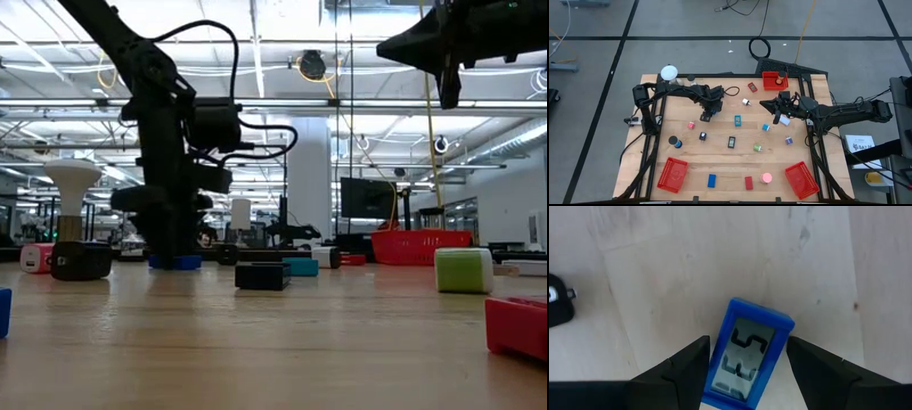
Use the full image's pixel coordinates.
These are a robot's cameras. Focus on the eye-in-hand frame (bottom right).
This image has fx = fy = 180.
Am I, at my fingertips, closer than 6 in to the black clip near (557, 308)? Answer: yep
